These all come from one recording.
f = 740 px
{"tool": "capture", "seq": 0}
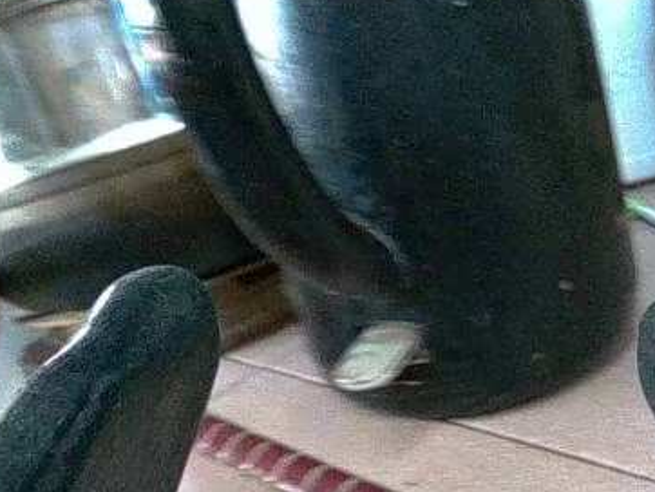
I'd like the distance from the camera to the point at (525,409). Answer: 27.6 centimetres
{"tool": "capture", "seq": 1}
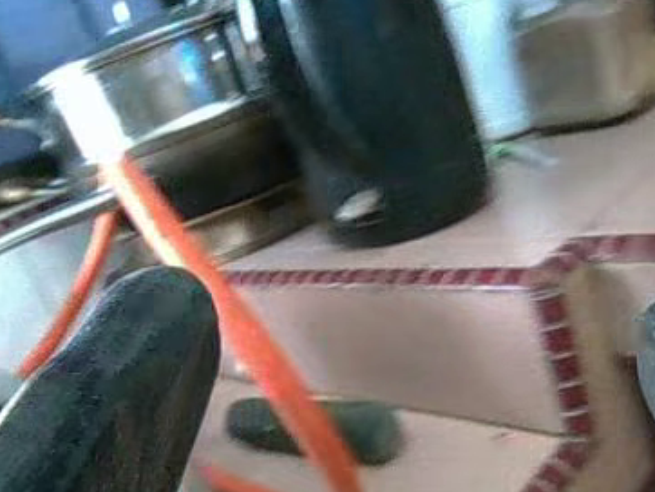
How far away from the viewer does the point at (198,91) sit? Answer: 60.5 centimetres
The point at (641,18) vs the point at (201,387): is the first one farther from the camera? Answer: yes
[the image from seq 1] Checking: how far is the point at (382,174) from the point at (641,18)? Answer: 31.0 centimetres
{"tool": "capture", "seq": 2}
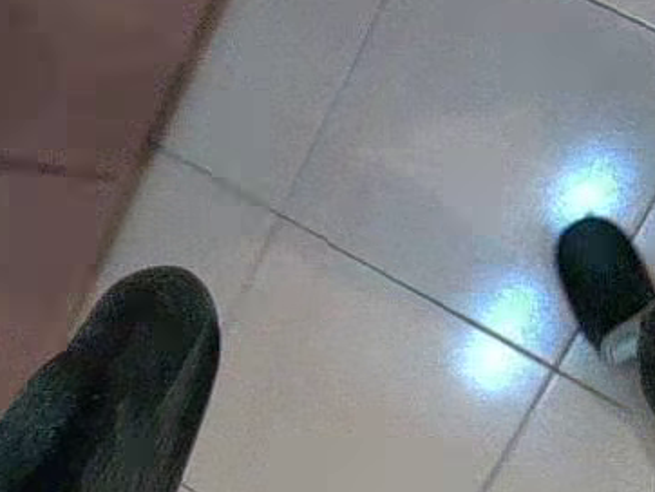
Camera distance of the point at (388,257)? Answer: 68.0 centimetres
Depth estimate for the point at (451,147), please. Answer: 65.7 centimetres
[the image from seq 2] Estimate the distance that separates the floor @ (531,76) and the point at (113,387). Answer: 61.6 centimetres
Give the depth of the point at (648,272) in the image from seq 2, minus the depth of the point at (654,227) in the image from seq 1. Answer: 21.2 centimetres
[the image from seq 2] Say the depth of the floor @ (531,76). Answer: 63.2 centimetres
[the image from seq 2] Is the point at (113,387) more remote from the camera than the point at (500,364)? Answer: no
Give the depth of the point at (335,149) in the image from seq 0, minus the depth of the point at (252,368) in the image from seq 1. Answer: -4.4 centimetres
